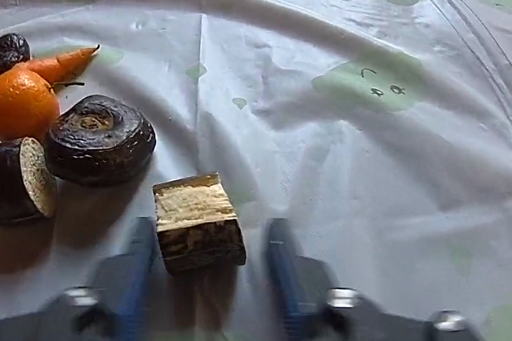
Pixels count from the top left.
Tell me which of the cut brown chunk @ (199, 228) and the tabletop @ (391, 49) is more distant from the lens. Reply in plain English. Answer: Between the tabletop @ (391, 49) and the cut brown chunk @ (199, 228), the one that lies farther from the camera is the tabletop.
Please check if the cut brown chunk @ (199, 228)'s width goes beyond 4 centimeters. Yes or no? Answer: no
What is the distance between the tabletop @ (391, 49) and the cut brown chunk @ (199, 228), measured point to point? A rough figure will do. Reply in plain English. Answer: Between the tabletop @ (391, 49) and the cut brown chunk @ (199, 228), the distance is 16 centimeters.
